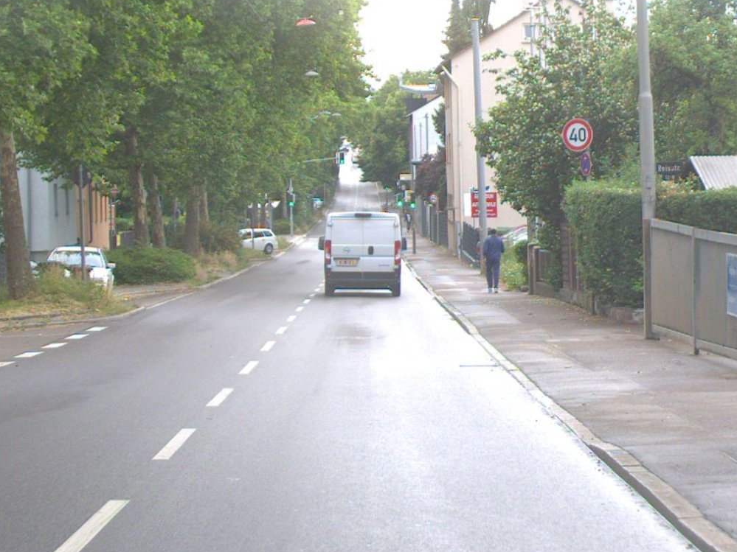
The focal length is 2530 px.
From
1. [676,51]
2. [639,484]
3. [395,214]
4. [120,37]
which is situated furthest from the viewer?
[395,214]

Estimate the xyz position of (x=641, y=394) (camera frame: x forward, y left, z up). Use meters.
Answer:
(25.65, -2.77, -1.20)

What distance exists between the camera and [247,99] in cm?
7784

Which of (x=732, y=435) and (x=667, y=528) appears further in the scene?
(x=732, y=435)

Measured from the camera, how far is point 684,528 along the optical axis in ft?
46.5

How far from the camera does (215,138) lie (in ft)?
253

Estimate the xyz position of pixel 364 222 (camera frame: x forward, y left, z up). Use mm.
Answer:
(66151, 105, 1391)

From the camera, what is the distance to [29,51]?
141 ft

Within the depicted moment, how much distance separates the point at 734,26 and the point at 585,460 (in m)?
27.9

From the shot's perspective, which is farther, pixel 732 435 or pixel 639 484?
pixel 732 435

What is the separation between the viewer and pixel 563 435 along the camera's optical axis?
20706 mm

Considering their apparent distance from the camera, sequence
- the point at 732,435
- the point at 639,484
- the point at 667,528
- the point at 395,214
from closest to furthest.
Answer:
the point at 667,528
the point at 639,484
the point at 732,435
the point at 395,214

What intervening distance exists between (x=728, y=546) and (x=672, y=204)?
1144 inches

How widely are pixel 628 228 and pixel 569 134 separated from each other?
39.2 feet

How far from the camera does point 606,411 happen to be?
2324 centimetres

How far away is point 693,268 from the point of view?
35593 mm

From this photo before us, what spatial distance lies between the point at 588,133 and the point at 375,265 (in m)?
20.3

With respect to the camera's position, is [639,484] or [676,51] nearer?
[639,484]

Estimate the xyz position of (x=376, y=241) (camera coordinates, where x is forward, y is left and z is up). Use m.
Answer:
(66.09, -0.22, 0.90)

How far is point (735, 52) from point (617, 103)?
8.97 metres

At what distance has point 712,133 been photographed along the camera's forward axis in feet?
161

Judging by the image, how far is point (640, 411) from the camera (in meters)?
22.9

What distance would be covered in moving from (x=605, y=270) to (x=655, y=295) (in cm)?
339
